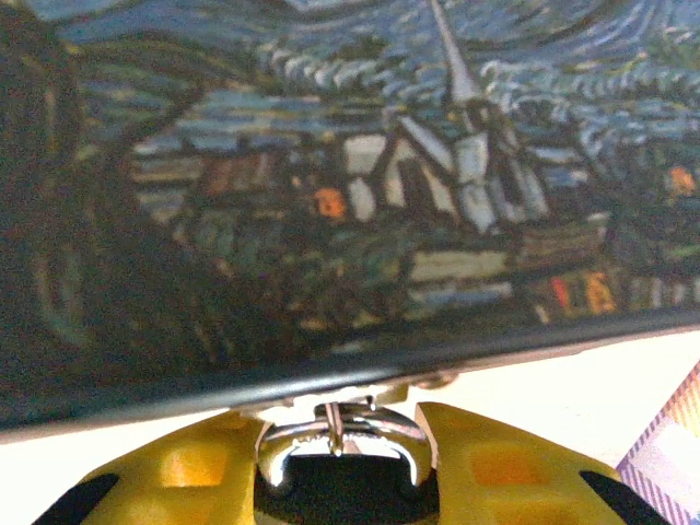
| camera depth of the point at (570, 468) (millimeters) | 62 |
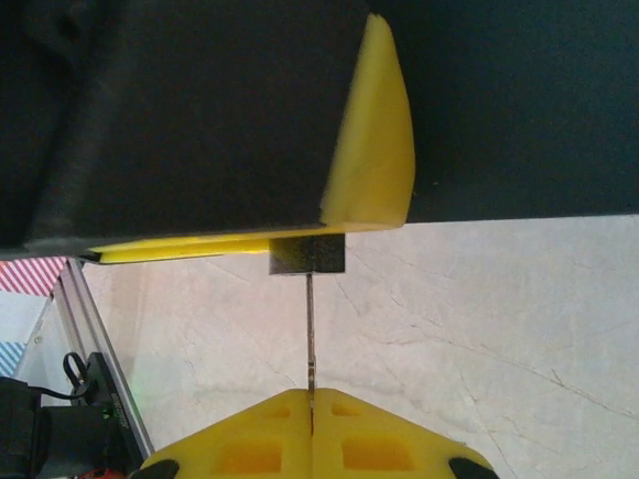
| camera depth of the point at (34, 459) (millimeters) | 344 |
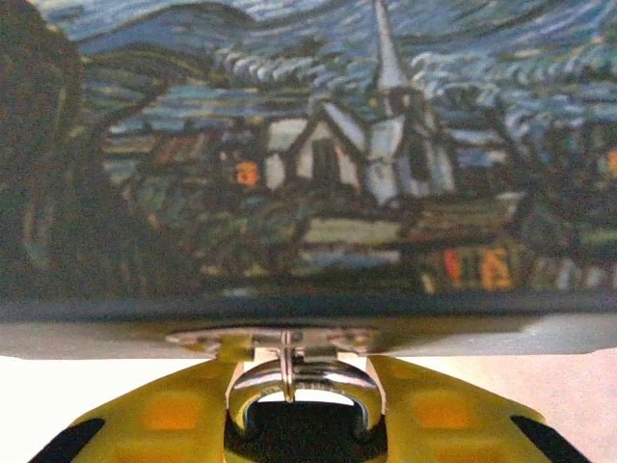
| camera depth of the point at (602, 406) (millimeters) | 223 |
